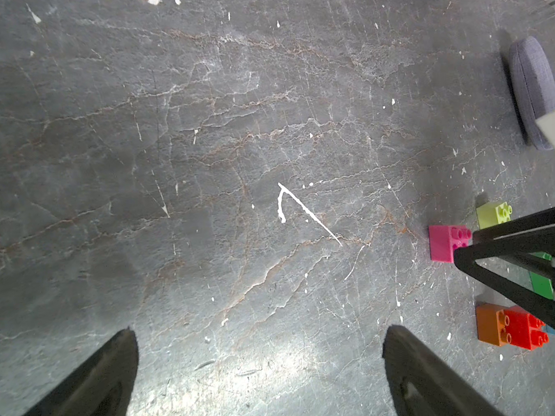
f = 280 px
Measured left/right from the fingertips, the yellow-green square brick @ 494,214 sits 10 in right.
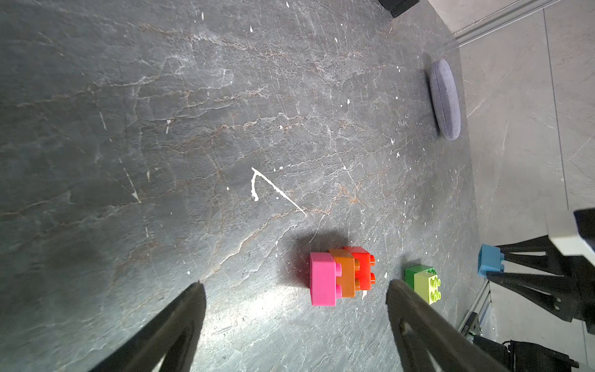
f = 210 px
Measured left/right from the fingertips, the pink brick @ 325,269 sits 1 in right.
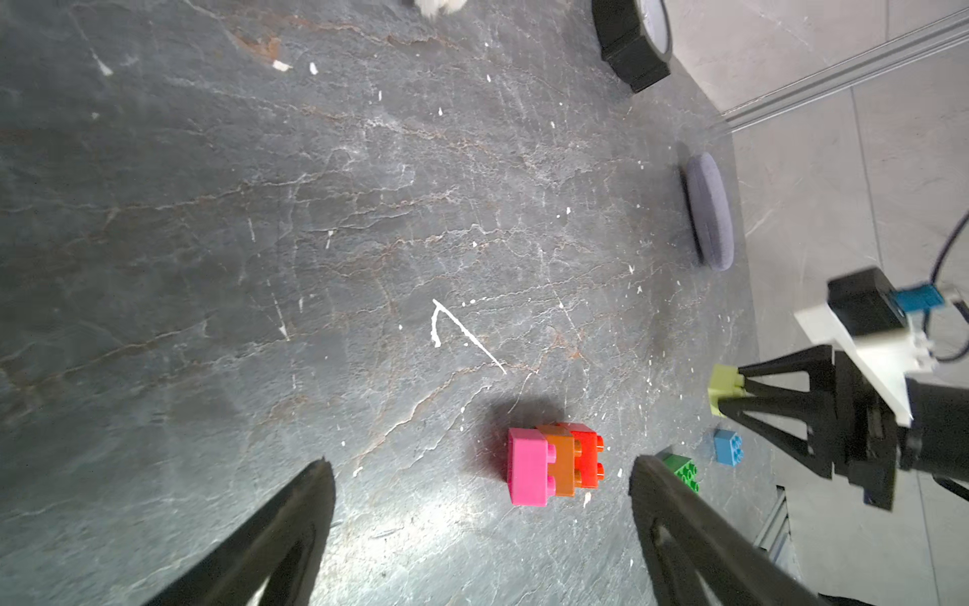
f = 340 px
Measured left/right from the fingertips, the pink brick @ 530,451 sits 1 in right.
